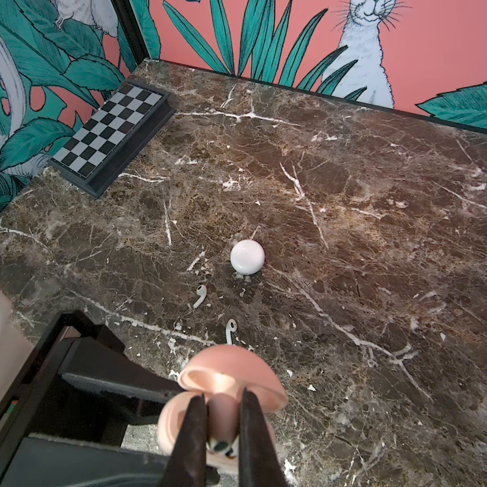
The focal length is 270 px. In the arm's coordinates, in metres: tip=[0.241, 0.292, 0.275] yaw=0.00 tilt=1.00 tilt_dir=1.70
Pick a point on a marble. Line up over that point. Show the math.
Marble: pixel (423, 310)
Going straight down, the gripper lands at: (216, 408)
Offset right in the image ~ 0.207 m
Offset up in the image ~ 0.102 m
Image right, in the arm's axes = (cos(yaw), sin(yaw)) = (cos(0.00), sin(0.00)) = (1.000, 0.000)
Image up, in the arm's axes = (-sin(yaw), cos(yaw)) = (0.000, 1.000)
Move = offset right * image right + offset up * image up = 0.207 * (1.000, 0.000) + 0.102 * (0.000, 1.000) = (0.207, 0.102) m
New position = tip + move = (0.241, 0.292) + (0.207, 0.102) = (0.448, 0.394) m
Length of the move = sqrt(0.207**2 + 0.102**2) = 0.231 m
Lined up already (within 0.02 m)? 0.231 >= 0.02, so no
